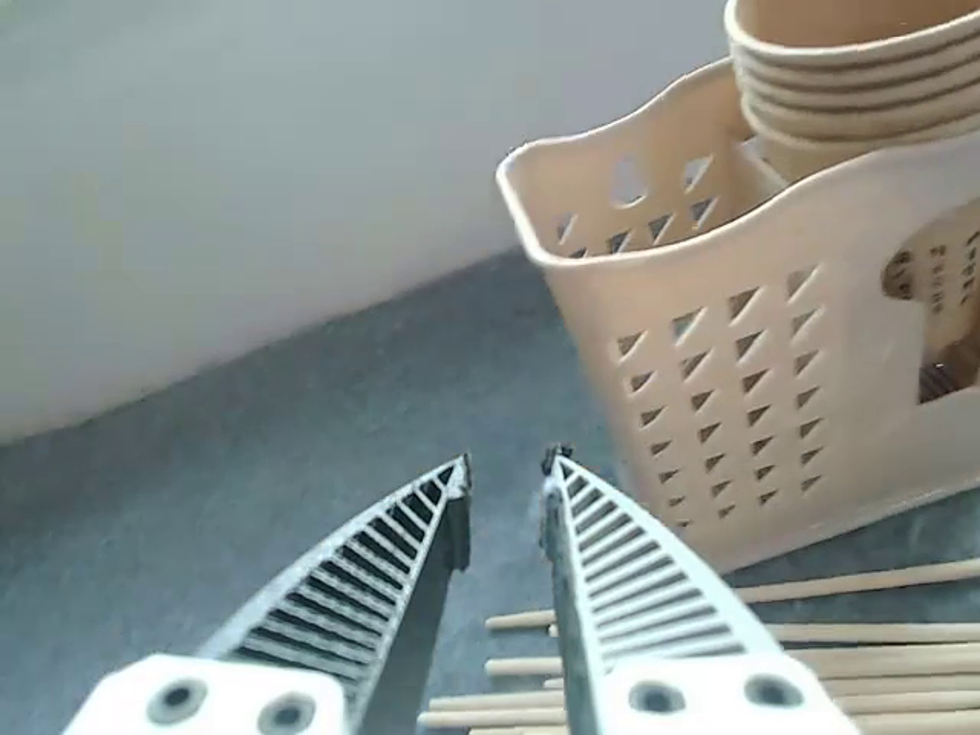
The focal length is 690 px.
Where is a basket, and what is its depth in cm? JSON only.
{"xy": [781, 417], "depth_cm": 20.7}
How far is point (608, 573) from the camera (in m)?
0.097
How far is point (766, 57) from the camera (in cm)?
16.5
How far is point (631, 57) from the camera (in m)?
0.406
